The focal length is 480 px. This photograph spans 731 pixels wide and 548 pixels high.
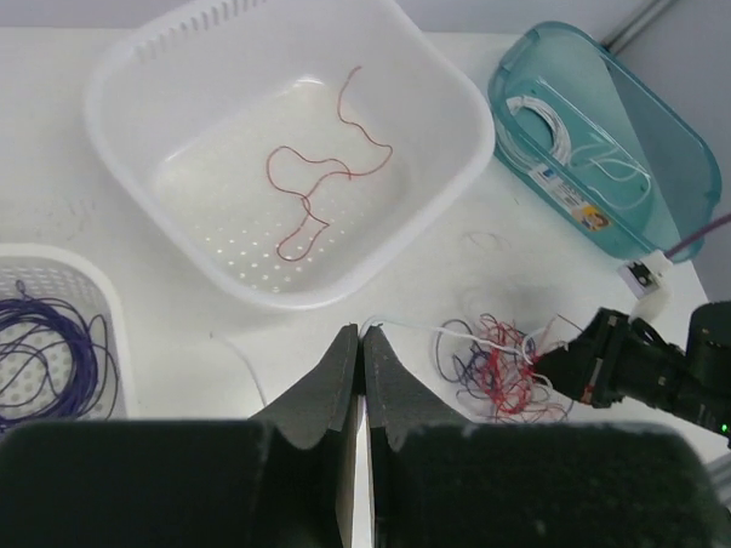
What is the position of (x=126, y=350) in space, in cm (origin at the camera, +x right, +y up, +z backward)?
(-19.4, -6.2, -38.3)

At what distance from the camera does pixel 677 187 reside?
29.28 inches

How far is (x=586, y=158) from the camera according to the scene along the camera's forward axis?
740mm

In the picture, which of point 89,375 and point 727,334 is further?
point 89,375

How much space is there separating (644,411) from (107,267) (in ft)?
2.237

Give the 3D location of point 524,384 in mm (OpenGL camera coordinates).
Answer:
(196, -137, -584)

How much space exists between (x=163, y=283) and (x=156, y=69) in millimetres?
204

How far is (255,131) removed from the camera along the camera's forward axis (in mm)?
567

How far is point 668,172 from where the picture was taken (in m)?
0.754

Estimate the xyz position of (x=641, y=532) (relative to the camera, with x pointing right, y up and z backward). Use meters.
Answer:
(0.017, -0.016, -0.029)

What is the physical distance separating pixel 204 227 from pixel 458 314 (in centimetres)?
31.5

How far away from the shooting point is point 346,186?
0.586 m

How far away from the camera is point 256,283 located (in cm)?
51.6

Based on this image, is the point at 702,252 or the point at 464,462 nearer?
the point at 464,462

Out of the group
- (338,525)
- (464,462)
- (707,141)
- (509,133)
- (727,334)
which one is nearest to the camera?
(464,462)

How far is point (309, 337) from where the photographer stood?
1.707 feet

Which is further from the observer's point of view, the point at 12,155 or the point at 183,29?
the point at 12,155

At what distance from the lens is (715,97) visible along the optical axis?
74.2 cm

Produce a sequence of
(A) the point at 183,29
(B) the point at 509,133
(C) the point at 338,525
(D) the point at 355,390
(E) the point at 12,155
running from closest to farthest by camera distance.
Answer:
(C) the point at 338,525
(D) the point at 355,390
(A) the point at 183,29
(E) the point at 12,155
(B) the point at 509,133

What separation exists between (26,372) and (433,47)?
1.686 ft

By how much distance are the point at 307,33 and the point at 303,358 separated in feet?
1.198

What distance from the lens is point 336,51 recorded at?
57.3 centimetres

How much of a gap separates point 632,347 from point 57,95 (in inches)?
25.50
